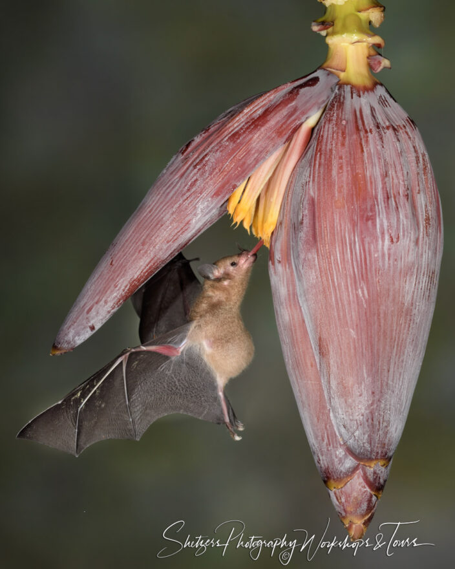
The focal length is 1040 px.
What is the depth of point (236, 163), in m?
0.347
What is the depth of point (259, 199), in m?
0.373
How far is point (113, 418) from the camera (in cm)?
46.4
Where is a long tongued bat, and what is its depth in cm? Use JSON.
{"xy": [163, 360], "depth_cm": 45.5}
